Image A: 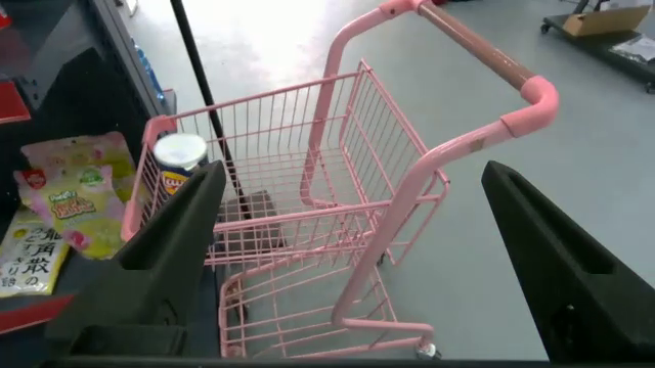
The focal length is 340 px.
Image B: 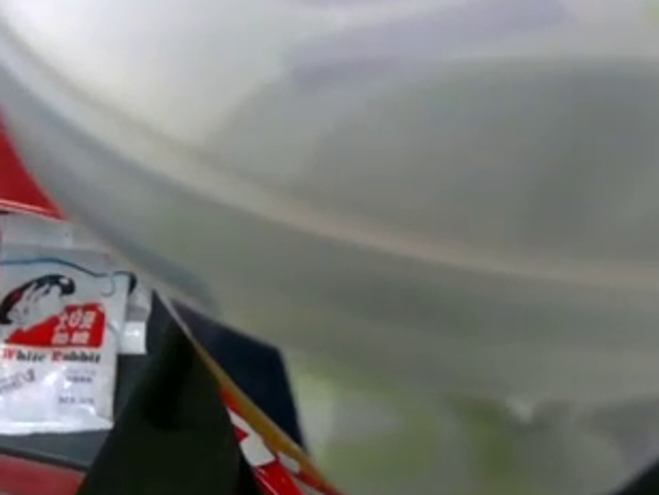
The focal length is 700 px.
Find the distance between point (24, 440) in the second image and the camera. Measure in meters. 0.62
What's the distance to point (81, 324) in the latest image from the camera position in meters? 0.64
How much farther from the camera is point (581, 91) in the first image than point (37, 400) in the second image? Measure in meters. 1.43
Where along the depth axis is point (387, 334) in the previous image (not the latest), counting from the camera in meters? 0.97
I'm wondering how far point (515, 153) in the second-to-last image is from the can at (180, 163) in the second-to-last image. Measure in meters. 1.70
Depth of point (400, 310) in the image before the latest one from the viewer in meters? 1.14
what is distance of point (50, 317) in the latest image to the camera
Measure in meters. 0.65
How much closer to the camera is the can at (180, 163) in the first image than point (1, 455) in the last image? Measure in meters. 0.17
